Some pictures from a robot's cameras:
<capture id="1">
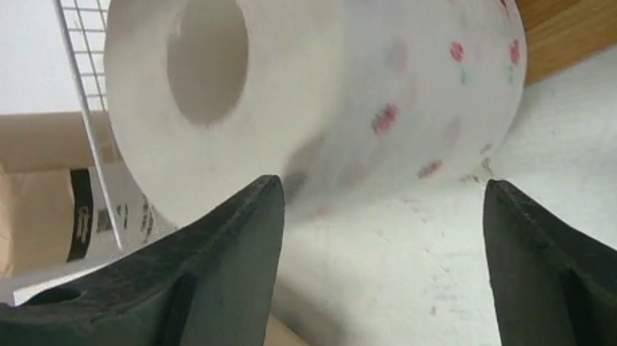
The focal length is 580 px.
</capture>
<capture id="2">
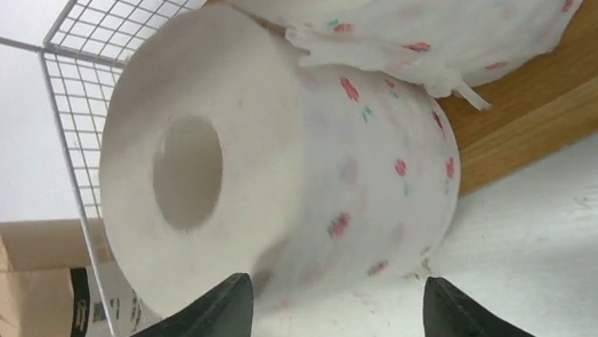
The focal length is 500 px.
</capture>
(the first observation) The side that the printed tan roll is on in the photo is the left.
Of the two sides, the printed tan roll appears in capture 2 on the left.
